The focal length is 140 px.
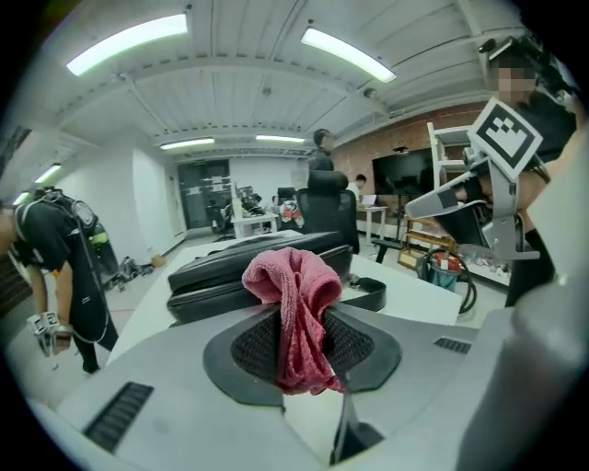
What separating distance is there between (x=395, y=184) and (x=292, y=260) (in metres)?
2.784

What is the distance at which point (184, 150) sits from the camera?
9.210 ft

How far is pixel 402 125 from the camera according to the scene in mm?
1879

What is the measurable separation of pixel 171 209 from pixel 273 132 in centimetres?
352.4

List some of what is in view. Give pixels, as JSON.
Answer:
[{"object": "pink cloth", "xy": [292, 292]}]

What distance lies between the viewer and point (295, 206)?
219.9cm

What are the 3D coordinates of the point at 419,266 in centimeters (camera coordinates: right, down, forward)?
(114.5, 29.9, 105.1)

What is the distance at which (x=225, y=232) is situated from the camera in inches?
129.00

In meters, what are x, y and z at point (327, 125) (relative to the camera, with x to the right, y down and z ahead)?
(0.752, -2.780, 2.975)

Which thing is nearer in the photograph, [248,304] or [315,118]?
[248,304]

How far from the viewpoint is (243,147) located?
353.3 cm

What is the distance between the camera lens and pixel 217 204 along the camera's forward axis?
299.7 centimetres

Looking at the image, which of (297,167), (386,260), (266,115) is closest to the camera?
(386,260)

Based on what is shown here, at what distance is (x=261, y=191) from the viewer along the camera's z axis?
178.58 inches

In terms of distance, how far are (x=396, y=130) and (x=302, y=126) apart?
2.209 metres

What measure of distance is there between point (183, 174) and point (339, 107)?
4754 mm

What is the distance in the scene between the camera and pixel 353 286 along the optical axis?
0.253 meters

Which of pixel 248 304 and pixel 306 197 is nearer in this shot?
pixel 248 304
